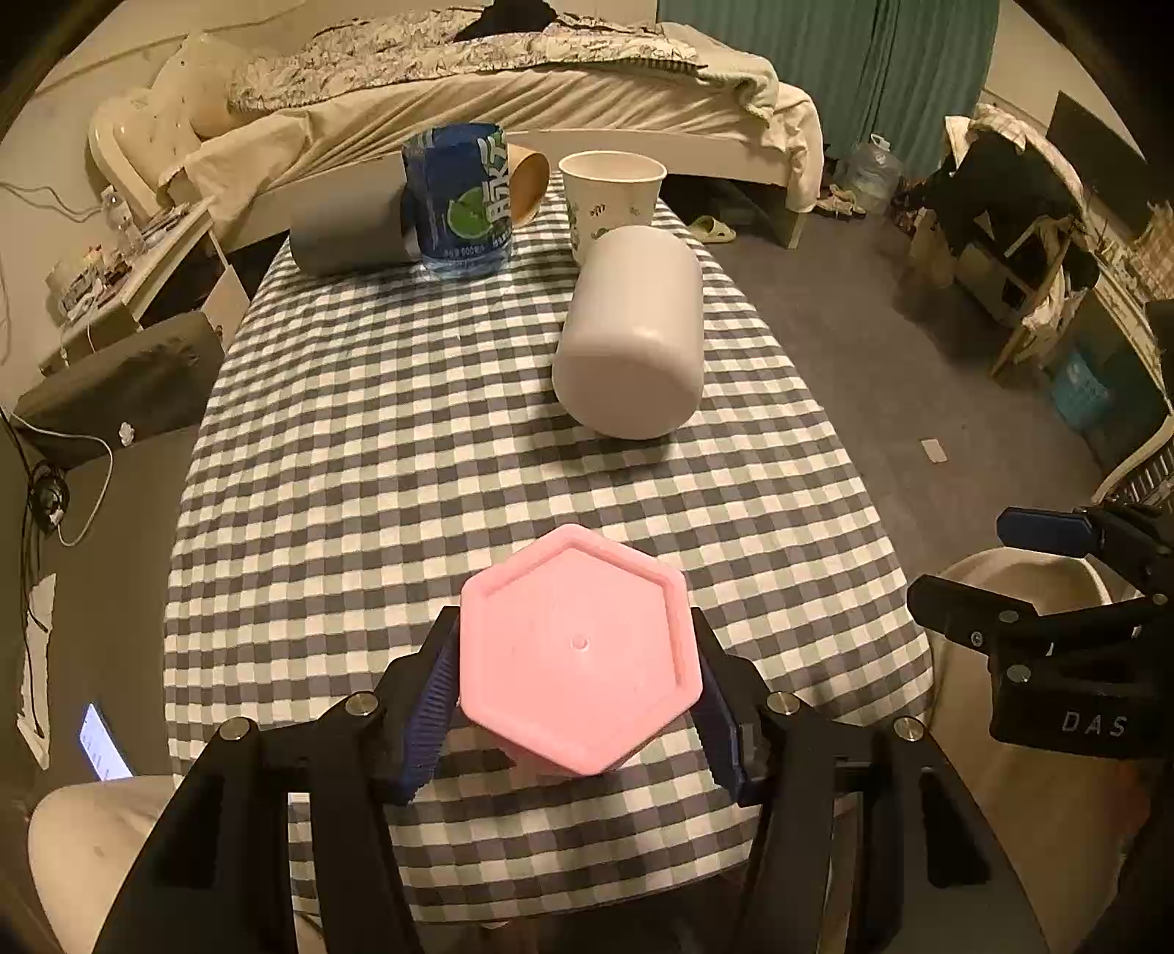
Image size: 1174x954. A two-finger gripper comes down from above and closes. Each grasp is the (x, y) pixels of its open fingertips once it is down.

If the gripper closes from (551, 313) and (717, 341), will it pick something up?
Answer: Yes

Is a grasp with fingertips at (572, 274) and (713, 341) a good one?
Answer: Yes

